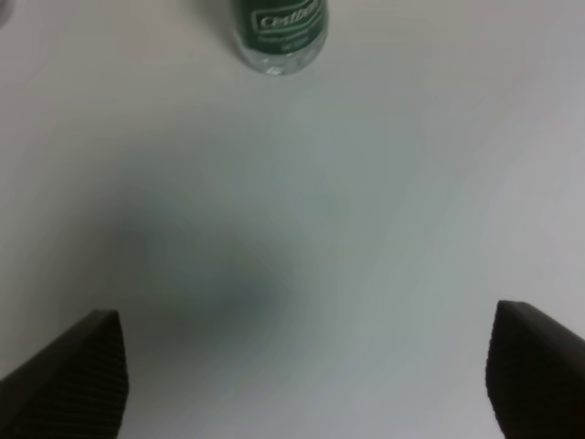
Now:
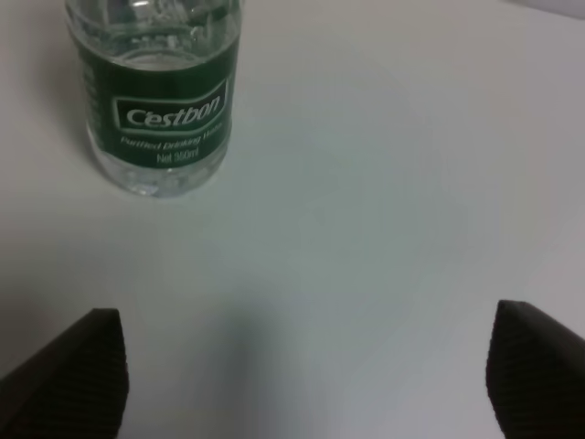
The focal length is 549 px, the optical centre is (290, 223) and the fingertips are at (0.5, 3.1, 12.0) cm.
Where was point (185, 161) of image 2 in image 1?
[300, 46]
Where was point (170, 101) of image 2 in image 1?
[287, 7]
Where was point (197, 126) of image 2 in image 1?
[305, 20]
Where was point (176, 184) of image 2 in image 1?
[295, 64]
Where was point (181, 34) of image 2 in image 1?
out of view
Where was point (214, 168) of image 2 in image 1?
[320, 48]
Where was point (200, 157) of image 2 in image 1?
[310, 41]
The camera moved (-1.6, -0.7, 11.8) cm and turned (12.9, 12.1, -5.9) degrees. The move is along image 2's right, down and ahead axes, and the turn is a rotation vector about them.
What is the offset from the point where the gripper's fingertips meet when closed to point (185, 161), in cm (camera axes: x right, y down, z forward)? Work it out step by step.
Same point in image 1: (300, 46)
Lens distortion: small, but the point shifts too little to triangulate reliably
Depth by eye ≈ 22.4 cm
Right of the camera = (x − centre x) × depth ÷ focal length = (185 − 290) × 22.4 ÷ 549 = -4.3 cm
Down from the camera = (y − centre y) × depth ÷ focal length = (161 − 223) × 22.4 ÷ 549 = -2.5 cm
Offset = (right, down, depth) − fingertips = (-4.3, -2.5, 22.4) − (0.5, 3.1, 12.0) = (-4.8, -5.6, 10.4) cm
Between the fingers? no
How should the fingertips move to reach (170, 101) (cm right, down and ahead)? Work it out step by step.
Same point in image 1: (287, 7)
Lens distortion: small, but the point shifts too little to triangulate reliably
Depth by eye ≈ 19.2 cm
Right of the camera = (x − centre x) × depth ÷ focal length = (170 − 290) × 19.2 ÷ 549 = -4.2 cm
Down from the camera = (y − centre y) × depth ÷ focal length = (101 − 223) × 19.2 ÷ 549 = -4.3 cm
Offset = (right, down, depth) − fingertips = (-4.2, -4.3, 19.2) − (0.5, 3.1, 12.0) = (-4.7, -7.4, 7.2) cm
Between the fingers? no
